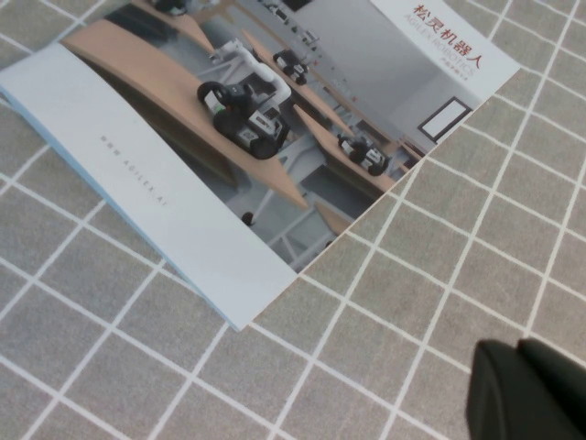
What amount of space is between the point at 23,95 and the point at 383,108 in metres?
0.22

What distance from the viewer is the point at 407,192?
1.109 feet

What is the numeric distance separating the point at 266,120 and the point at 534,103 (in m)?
0.19

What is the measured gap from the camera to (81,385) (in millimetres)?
259

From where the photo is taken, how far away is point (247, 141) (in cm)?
33.0

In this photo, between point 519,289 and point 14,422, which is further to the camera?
point 519,289

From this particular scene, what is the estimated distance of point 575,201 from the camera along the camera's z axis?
0.35 metres

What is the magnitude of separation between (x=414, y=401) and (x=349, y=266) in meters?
0.08

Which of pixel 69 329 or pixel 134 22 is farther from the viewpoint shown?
pixel 134 22

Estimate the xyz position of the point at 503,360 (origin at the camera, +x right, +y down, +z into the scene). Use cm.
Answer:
(3.9, 2.4, 10.3)

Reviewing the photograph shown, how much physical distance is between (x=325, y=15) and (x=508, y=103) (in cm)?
13.9

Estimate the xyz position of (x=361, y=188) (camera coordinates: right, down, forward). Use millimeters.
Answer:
(42, -26, 332)

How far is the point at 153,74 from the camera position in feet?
1.10

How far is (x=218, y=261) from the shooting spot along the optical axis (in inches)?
11.61

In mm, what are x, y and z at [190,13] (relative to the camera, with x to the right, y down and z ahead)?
(-65, -142, 363)

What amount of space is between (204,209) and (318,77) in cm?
12.1

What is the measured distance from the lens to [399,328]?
297 millimetres

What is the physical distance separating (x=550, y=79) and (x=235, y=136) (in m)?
0.23

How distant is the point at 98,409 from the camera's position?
10.04 inches

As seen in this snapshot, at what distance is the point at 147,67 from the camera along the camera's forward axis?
1.111 ft

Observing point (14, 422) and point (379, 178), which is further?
point (379, 178)
